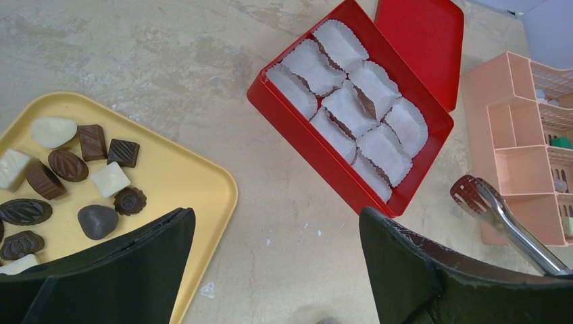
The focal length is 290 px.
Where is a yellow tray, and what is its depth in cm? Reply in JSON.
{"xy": [182, 181], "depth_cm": 32.3}
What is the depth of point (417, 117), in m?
0.46
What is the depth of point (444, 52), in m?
0.56
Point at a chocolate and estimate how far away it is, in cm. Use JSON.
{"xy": [22, 212], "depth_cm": 25.2}
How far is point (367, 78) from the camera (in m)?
0.44
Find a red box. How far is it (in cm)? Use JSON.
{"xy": [267, 99], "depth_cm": 34.6}
